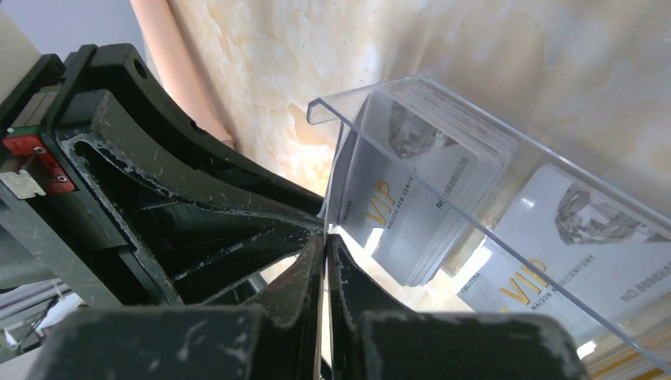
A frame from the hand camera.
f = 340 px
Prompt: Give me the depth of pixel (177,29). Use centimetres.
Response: about 33.1cm

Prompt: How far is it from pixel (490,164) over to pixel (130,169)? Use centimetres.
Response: about 12.0cm

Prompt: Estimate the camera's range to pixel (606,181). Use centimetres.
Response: about 11.9cm

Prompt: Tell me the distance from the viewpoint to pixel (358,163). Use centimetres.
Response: about 16.6cm

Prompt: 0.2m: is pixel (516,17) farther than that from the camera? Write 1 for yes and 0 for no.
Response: 0

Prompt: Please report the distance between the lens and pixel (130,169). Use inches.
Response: about 4.0in

